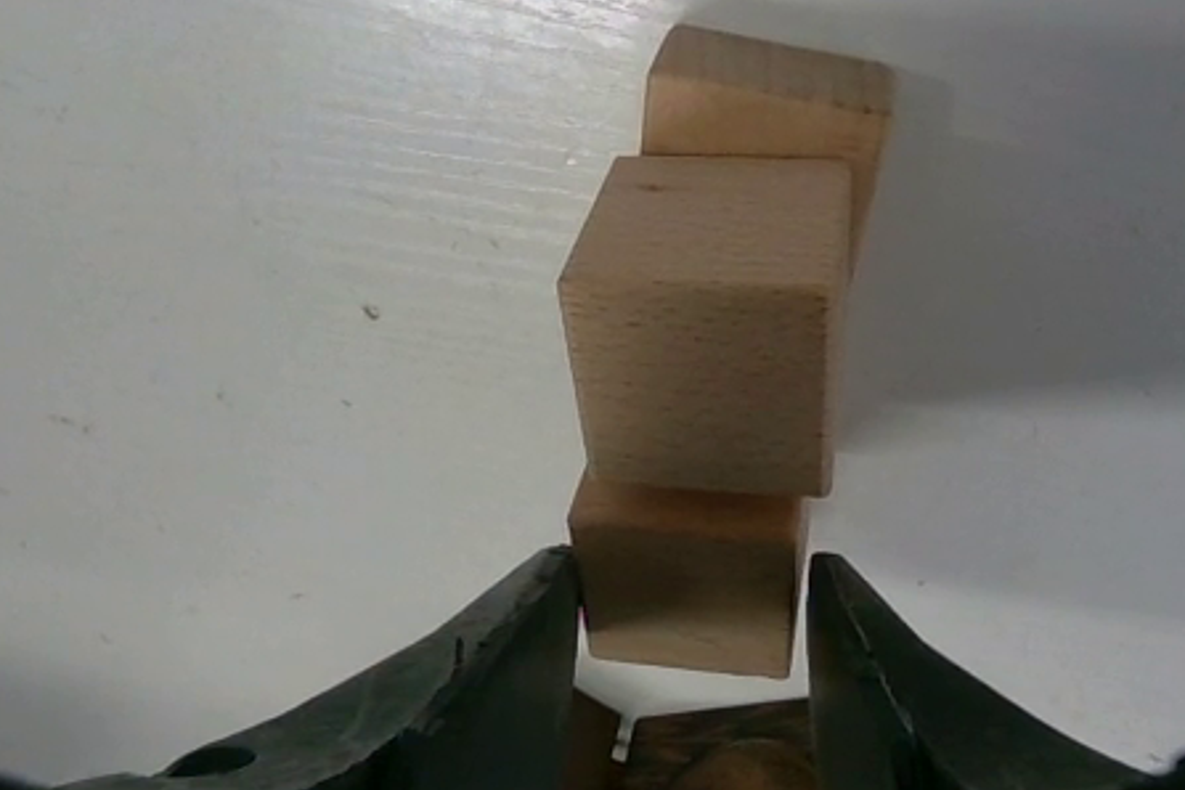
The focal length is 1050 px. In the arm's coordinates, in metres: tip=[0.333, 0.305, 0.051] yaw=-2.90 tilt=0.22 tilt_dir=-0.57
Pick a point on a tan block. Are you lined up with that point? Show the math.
Tan block: at (687, 592)
Spot straight below the gripper: (689, 577)
Gap right in the image ≈ 0.002 m
Gap up in the image ≈ 0.007 m
Image right, in the arm's axes = (cos(yaw), sin(yaw)) = (cos(-2.90), sin(-2.90)) = (-0.971, -0.239)
Image up, in the arm's axes = (-sin(yaw), cos(yaw)) = (0.239, -0.971)
Move = gap right · image right + gap up · image up = 0.002 · (-0.971, -0.239) + 0.007 · (0.239, -0.971) = (0.000, -0.007) m
Goal = tip + move = (0.333, 0.305) + (0.000, -0.007) = (0.333, 0.298) m
Distance to move = √(0.000² + (-0.007)²) = 0.007 m
Lined up (within 0.02 m)? 0.007 < 0.02, so yes
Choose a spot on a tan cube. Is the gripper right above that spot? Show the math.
Tan cube: at (706, 322)
Spot straight below the gripper: (689, 577)
Gap right in the image ≈ 0.005 m
Gap up in the image ≈ 0.050 m
Image right, in the arm's axes = (cos(yaw), sin(yaw)) = (cos(-2.90), sin(-2.90)) = (-0.971, -0.239)
Image up, in the arm's axes = (-sin(yaw), cos(yaw)) = (0.239, -0.971)
Move = gap right · image right + gap up · image up = 0.005 · (-0.971, -0.239) + 0.050 · (0.239, -0.971) = (0.007, -0.050) m
Goal = tip + move = (0.333, 0.305) + (0.007, -0.050) = (0.340, 0.255) m
Distance to move = √(0.007² + (-0.050)²) = 0.050 m
Lined up (within 0.02 m)? 0.050 ≥ 0.02, so no
